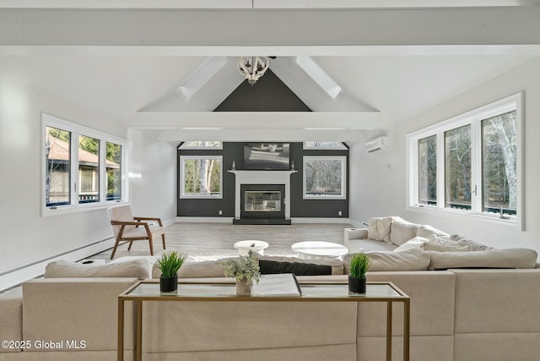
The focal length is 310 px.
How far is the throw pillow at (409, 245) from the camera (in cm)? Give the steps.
Opposite edges: (393, 251), (429, 240)
Real span ≈ 37.8 cm
Span in pixels = √((429 - 393)² + (251 - 240)²) = 38 px
Depth = focal length · real span / span in pixels = 310 · 37.8 / 38 = 308.4 cm
